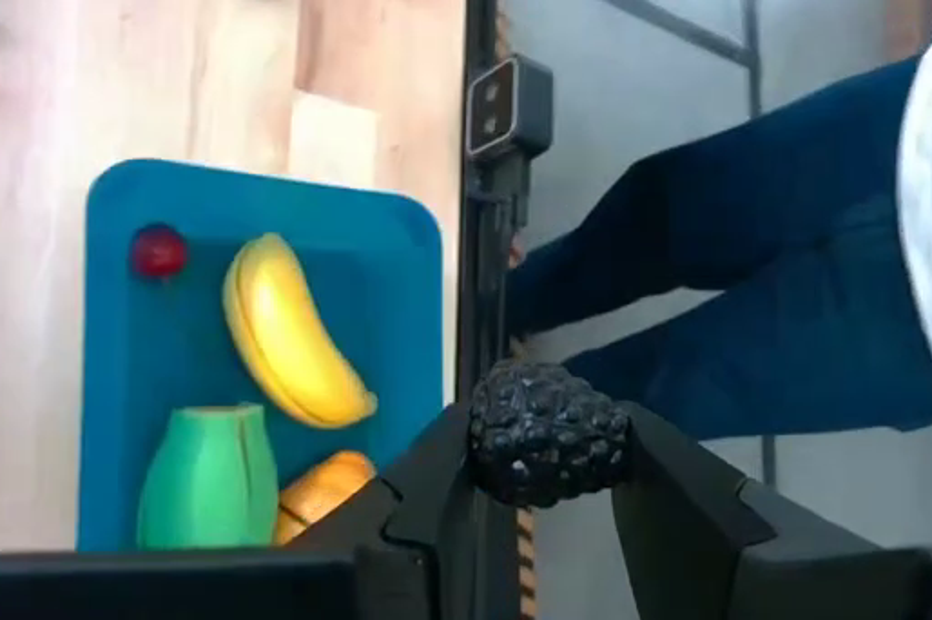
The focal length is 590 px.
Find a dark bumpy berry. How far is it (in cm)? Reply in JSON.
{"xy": [548, 426], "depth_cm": 9.2}
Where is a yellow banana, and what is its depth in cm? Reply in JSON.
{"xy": [287, 336], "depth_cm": 24.9}
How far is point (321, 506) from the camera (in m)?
0.254
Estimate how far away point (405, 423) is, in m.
0.270
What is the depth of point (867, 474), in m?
2.012
